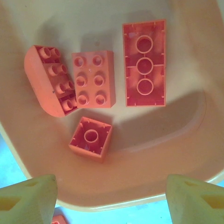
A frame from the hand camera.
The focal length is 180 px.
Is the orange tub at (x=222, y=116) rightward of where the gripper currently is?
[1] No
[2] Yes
[2] Yes
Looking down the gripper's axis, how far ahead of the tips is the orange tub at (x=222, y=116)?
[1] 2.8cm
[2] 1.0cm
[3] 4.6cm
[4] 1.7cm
[3] 4.6cm
